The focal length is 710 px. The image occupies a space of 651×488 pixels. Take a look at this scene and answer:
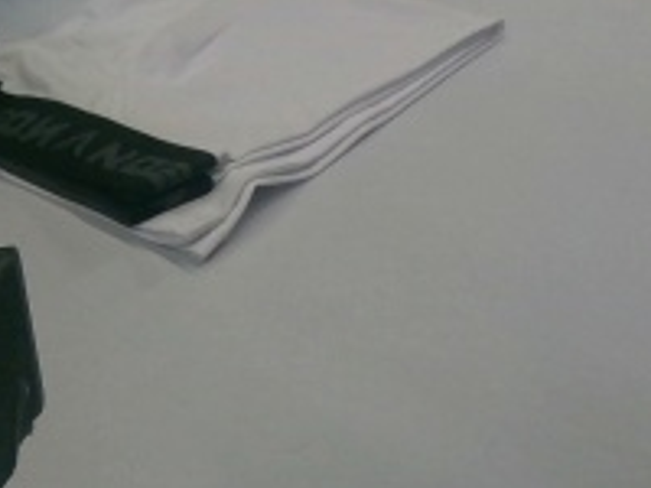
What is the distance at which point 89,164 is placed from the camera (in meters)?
0.266

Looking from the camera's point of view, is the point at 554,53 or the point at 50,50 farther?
the point at 50,50

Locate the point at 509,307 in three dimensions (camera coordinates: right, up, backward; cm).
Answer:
(5.5, -1.9, -20.9)

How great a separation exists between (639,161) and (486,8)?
16.2 centimetres

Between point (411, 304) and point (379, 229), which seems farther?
point (379, 229)

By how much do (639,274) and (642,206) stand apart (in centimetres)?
3.6

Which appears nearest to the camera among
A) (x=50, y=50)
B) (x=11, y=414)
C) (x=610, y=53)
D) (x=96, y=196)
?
(x=11, y=414)

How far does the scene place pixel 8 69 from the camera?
0.338 m

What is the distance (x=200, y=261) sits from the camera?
24.1 centimetres

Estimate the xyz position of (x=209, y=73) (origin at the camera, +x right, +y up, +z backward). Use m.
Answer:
(-0.056, 0.083, -0.351)

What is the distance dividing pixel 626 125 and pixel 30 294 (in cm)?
23.2

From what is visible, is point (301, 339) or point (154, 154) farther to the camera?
point (154, 154)

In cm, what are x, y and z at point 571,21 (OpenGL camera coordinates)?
(12.6, 11.4, -36.6)

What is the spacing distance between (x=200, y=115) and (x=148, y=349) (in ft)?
0.451

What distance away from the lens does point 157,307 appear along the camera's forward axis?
224 mm

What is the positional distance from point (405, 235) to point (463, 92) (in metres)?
0.105

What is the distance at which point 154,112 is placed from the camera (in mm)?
315

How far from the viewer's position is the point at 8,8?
449mm

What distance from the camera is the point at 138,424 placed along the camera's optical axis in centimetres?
18.8

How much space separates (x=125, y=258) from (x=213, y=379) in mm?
68

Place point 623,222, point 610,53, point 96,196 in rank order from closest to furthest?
point 623,222 → point 96,196 → point 610,53

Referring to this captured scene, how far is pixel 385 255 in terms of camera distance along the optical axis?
0.234m

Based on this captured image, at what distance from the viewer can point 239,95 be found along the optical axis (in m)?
0.331
